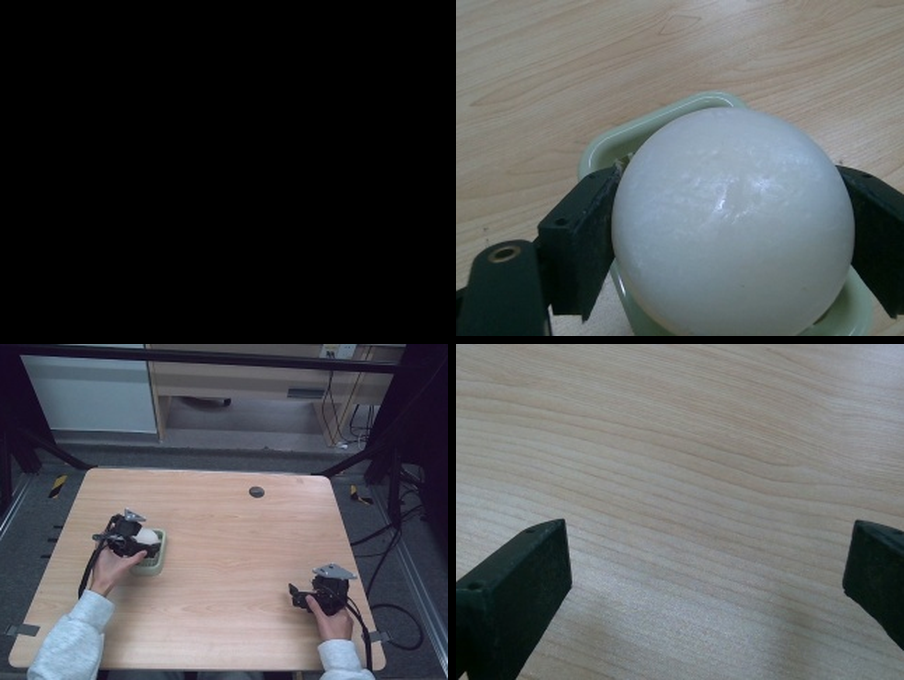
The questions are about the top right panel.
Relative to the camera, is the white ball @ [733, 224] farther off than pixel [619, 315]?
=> No
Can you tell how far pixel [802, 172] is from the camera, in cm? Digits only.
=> 7.3
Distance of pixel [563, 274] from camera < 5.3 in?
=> Yes
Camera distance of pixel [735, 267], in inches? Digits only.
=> 2.6
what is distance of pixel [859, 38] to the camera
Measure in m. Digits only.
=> 0.193
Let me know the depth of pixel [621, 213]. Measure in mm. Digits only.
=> 78
